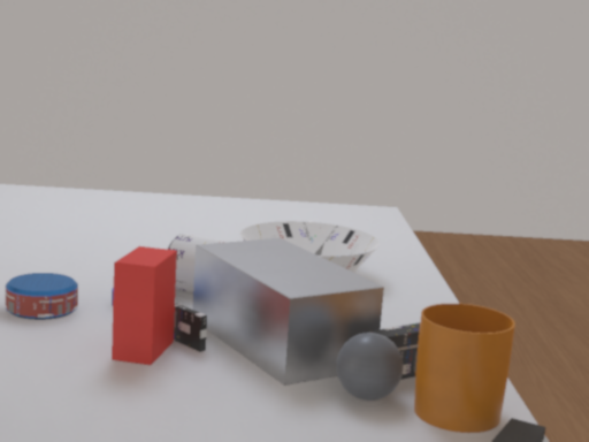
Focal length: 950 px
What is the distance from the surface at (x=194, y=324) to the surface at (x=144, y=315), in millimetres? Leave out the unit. 75
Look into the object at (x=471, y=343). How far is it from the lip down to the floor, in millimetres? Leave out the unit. 92
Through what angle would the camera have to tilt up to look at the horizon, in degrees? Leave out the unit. 13
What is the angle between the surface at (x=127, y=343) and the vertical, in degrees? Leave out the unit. 0
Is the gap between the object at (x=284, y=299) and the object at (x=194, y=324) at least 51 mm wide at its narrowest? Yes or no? no
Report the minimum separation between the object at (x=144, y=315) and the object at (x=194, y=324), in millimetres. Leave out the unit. 5
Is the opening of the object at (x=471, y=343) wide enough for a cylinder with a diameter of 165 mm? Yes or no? no
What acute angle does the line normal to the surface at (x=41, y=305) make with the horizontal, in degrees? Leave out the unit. 0
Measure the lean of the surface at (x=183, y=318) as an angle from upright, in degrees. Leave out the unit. 0
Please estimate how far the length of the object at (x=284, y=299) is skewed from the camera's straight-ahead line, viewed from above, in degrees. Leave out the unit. 32
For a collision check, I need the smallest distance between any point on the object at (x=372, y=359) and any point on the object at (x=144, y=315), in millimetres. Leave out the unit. 196
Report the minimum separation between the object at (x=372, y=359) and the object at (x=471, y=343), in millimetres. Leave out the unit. 14
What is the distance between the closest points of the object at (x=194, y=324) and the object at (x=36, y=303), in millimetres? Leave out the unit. 136
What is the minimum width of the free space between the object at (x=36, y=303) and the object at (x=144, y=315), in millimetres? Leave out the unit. 106
